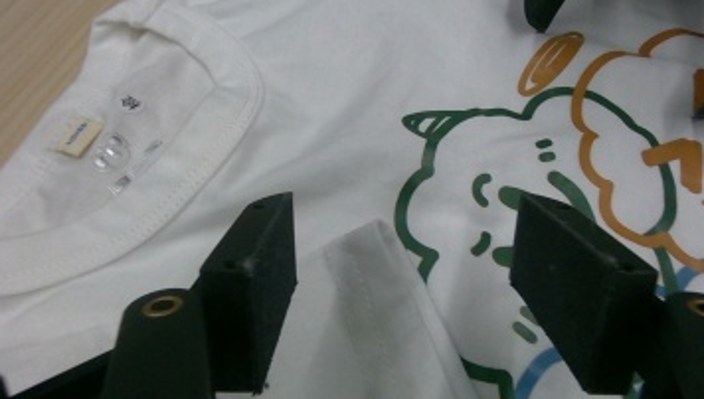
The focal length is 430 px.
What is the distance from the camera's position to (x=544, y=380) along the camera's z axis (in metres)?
0.111

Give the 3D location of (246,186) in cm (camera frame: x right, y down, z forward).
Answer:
(-3.5, -0.4, 14.5)

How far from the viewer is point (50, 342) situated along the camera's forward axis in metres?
0.126

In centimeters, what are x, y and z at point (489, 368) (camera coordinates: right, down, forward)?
(3.7, 4.5, 11.4)

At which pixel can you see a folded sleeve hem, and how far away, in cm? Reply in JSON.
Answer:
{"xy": [384, 305], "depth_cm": 12.4}

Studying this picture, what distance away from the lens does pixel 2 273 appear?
137 millimetres

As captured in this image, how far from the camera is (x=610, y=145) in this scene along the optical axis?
14.3 centimetres

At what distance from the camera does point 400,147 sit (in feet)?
0.491

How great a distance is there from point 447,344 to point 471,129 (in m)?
0.075

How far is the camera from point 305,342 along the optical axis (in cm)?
12.1

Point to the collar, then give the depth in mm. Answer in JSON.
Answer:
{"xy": [145, 216], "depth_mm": 144}

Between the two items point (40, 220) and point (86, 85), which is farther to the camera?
point (86, 85)

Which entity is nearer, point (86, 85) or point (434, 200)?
point (434, 200)

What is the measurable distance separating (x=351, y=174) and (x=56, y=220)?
9.9 cm

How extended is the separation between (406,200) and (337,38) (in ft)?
0.265

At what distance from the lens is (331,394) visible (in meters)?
0.114

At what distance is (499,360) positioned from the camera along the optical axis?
0.114 meters

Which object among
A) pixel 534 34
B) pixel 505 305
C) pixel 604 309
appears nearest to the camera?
pixel 604 309

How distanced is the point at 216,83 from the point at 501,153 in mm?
111
